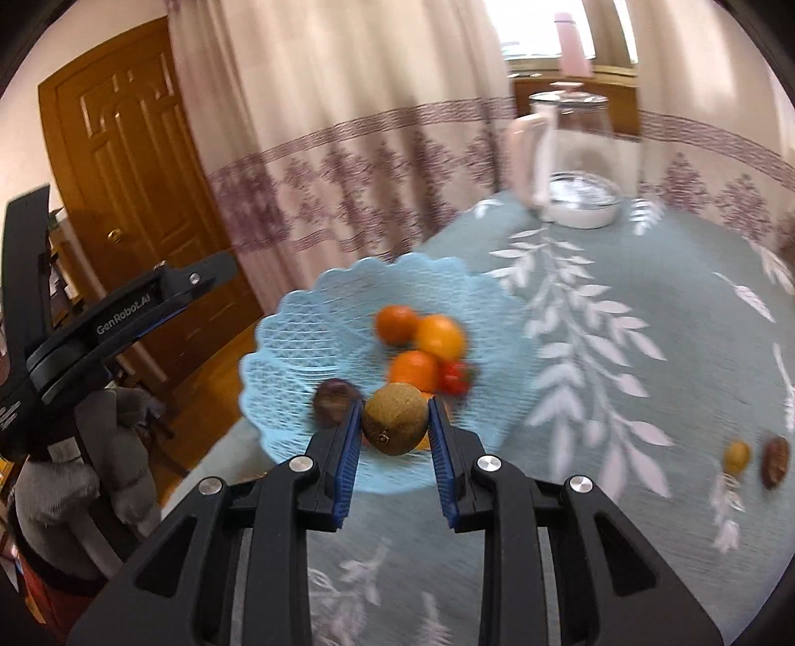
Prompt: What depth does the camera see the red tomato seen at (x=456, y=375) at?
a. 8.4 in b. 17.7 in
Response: a

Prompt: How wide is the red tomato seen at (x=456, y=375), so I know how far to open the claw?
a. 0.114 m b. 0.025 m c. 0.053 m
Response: b

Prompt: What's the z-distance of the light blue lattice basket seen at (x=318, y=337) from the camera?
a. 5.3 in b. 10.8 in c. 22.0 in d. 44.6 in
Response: b

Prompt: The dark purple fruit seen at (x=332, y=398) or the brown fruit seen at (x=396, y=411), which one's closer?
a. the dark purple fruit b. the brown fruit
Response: b

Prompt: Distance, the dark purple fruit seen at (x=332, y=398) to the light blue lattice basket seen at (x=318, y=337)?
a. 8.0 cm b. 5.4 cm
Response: a

